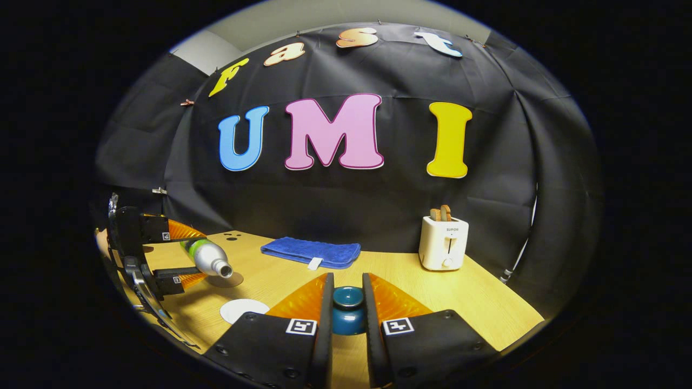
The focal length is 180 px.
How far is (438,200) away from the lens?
0.606 meters

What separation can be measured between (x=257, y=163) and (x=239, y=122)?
0.316 m

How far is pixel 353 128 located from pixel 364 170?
196 millimetres

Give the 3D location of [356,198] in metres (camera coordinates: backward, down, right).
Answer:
(-0.686, -0.006, 0.035)

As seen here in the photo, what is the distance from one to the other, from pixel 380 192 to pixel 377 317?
611 millimetres

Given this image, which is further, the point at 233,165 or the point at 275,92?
the point at 233,165

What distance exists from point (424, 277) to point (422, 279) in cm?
1.1

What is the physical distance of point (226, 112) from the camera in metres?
0.743

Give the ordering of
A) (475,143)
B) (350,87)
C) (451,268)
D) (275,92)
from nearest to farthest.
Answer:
(451,268), (475,143), (350,87), (275,92)

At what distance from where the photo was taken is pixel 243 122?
72.6cm

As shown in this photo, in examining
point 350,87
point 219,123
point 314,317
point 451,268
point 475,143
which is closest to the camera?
point 314,317

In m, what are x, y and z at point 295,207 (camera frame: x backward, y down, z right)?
(-0.752, 0.042, -0.228)

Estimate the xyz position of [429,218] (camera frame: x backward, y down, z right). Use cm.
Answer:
(-59.4, 8.1, 30.5)

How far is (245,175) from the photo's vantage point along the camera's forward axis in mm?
774

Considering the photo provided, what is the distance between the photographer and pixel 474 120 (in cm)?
46.9

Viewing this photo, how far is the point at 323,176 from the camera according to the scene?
2.288 ft

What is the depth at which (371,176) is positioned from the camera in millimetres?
652

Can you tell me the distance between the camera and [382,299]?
88mm

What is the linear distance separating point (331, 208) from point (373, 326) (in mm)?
664

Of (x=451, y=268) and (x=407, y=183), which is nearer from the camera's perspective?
(x=451, y=268)

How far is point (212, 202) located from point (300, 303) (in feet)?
3.733

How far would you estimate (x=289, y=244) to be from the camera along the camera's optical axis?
2.368 feet
